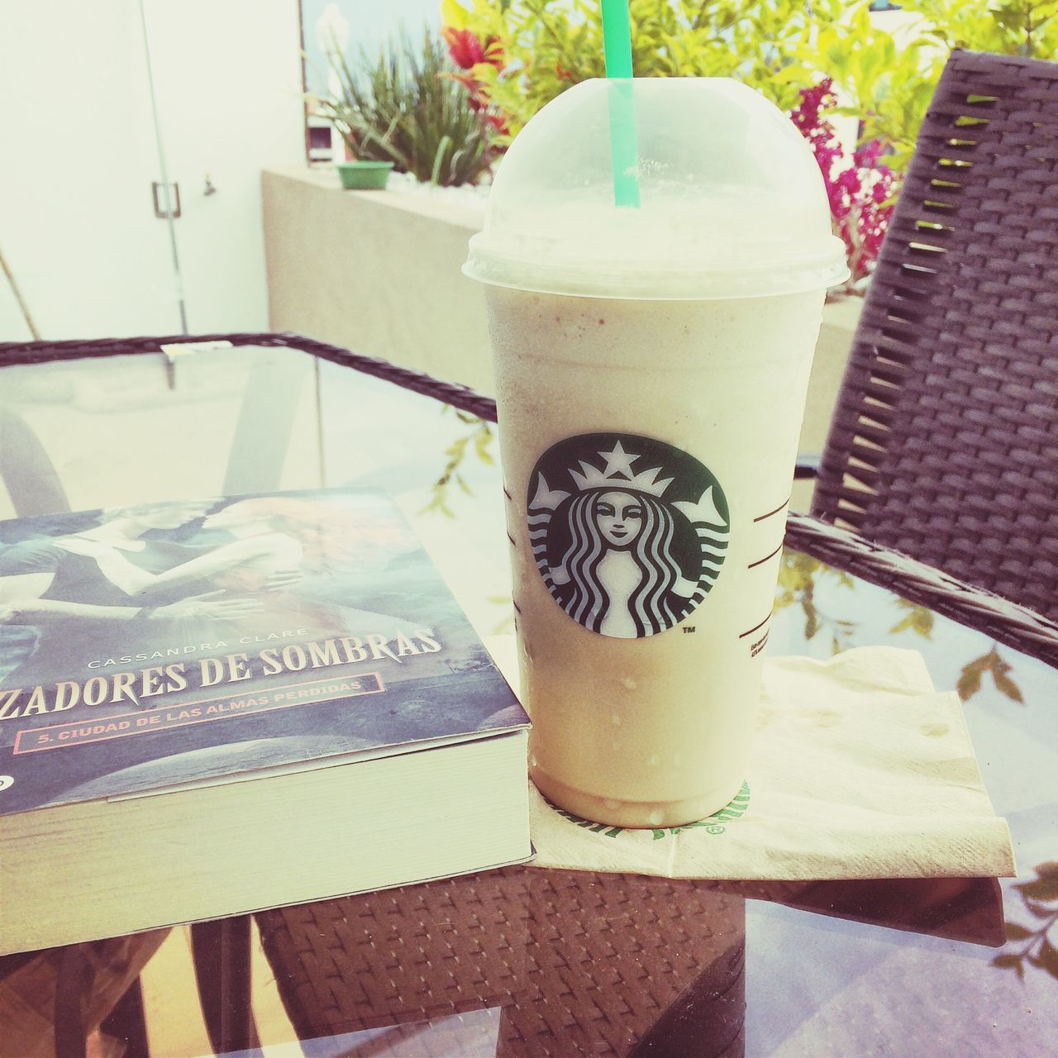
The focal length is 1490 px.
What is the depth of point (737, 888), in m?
0.405
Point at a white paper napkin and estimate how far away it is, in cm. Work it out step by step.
Pixel: (818, 788)
Endpoints: (535, 826), (974, 763)
Apparent size = √((974 − 535)² + (826 − 763)²) = 443 px
True size ≈ 12.9 cm
Distance = focal length × true size / apparent size = 1490 × 12.9 / 443 = 43.4 cm
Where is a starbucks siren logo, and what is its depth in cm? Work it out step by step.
Pixel: (626, 531)
Endpoints: (558, 445), (688, 612)
Apparent size = √((688 − 558)² + (612 − 445)²) = 212 px
True size ≈ 5.8 cm
Distance = focal length × true size / apparent size = 1490 × 5.8 / 212 = 40.8 cm
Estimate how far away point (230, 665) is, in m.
0.397
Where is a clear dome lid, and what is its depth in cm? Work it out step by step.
Pixel: (686, 195)
Endpoints: (489, 201), (826, 198)
Apparent size = √((826 − 489)² + (201 − 198)²) = 337 px
True size ≈ 8.9 cm
Distance = focal length × true size / apparent size = 1490 × 8.9 / 337 = 39.4 cm
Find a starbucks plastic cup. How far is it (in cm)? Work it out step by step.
Pixel: (650, 427)
Endpoints: (634, 824), (665, 78)
Apparent size = √((665 − 634)² + (824 − 78)²) = 747 px
True size ≈ 20.2 cm
Distance = focal length × true size / apparent size = 1490 × 20.2 / 747 = 40.3 cm
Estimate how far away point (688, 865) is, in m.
0.410
